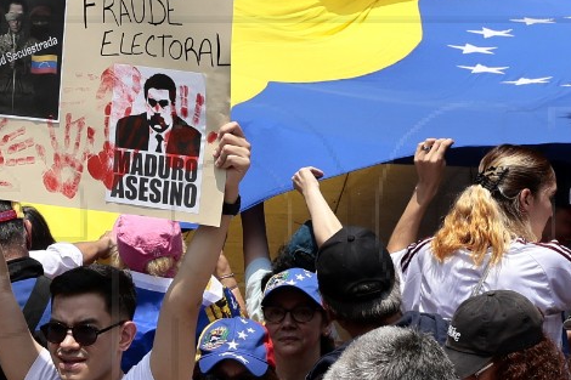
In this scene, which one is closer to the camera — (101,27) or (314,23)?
(101,27)

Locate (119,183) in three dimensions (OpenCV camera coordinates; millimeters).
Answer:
(-387, -14, 3056)

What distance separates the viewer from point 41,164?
3.10 metres

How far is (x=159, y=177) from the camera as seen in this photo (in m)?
2.99

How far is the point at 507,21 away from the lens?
21.8 ft

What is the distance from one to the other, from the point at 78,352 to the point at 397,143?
7.84 feet

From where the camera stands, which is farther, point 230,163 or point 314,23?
point 314,23

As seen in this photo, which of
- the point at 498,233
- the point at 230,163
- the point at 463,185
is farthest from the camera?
the point at 463,185

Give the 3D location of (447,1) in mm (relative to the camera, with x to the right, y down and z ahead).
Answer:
(846, -984, 6902)

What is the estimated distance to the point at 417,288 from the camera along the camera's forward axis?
3.98 meters

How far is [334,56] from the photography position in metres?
6.29

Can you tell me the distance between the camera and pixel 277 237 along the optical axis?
19.0 ft

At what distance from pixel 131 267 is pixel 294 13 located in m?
3.11

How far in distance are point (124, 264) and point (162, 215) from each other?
892 millimetres

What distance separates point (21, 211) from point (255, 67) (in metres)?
1.76

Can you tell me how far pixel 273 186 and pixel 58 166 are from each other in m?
2.06

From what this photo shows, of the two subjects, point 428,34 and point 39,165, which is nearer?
point 39,165

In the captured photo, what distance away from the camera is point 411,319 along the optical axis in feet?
11.3

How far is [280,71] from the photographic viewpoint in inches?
237

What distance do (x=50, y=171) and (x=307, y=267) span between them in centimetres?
139

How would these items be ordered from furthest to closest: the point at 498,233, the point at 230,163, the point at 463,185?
the point at 463,185
the point at 498,233
the point at 230,163

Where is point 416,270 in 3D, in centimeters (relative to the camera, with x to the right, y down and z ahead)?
(39, 24, 399)

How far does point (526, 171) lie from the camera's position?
4.16 metres
